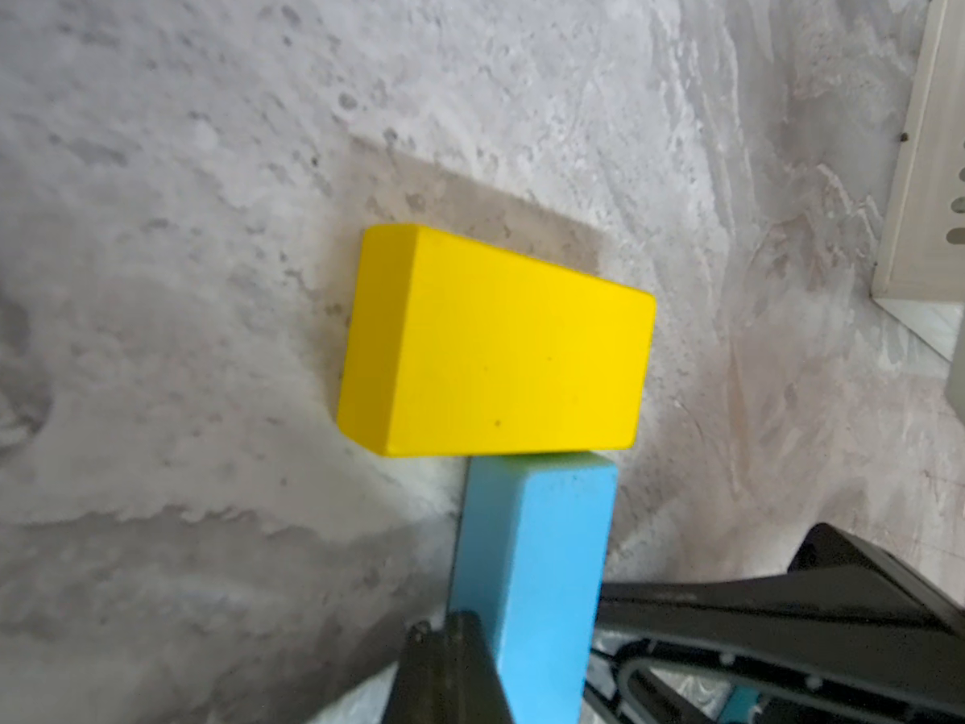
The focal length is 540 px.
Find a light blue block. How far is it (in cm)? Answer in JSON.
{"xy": [541, 498], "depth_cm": 9.0}
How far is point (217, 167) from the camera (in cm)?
6.9
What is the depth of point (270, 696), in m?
0.08
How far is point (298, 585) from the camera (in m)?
0.08
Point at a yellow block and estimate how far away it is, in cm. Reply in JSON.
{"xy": [498, 347], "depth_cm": 8.3}
